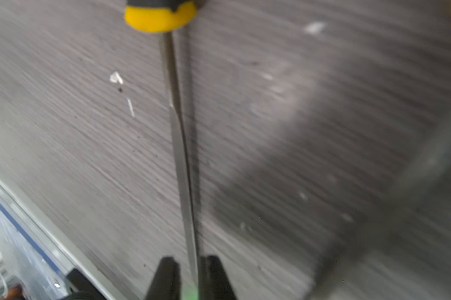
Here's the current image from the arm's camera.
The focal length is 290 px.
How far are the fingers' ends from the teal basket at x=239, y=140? not in this picture
